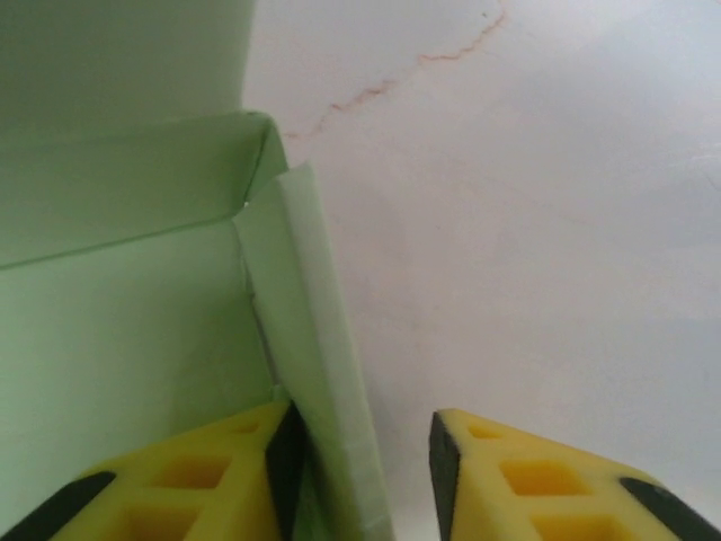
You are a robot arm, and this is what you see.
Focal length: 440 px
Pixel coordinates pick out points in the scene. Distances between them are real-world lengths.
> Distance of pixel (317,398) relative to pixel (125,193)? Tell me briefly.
About 5 cm apart.
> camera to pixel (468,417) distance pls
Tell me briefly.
Looks like 8 cm.
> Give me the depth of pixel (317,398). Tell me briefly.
Depth: 7 cm.
